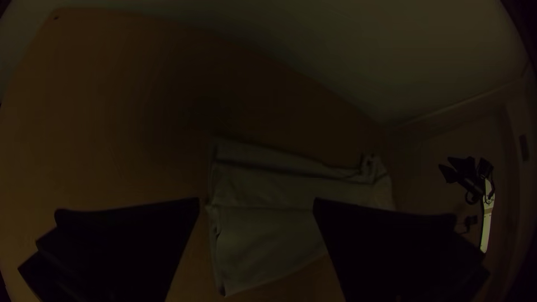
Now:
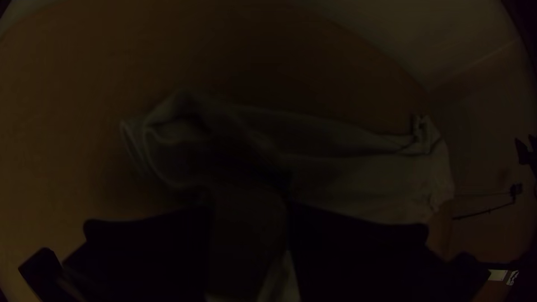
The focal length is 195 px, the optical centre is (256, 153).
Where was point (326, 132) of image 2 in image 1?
[301, 165]
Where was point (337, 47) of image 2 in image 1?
[315, 109]
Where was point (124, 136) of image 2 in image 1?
[214, 155]
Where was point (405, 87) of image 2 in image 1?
[362, 134]
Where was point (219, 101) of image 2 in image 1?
[255, 144]
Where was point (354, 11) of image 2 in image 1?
[333, 77]
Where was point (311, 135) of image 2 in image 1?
[293, 166]
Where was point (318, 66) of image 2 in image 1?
[301, 125]
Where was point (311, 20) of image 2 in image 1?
[302, 87]
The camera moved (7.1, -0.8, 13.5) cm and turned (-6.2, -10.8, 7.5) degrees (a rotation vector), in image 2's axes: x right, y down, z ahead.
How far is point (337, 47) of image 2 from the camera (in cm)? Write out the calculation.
Same point in image 1: (315, 109)
Lens distortion: too large to triangulate
Depth ≈ 23.0 cm
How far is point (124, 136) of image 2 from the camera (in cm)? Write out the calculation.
Same point in image 1: (214, 155)
Lens distortion: too large to triangulate
Depth ≈ 9.5 cm
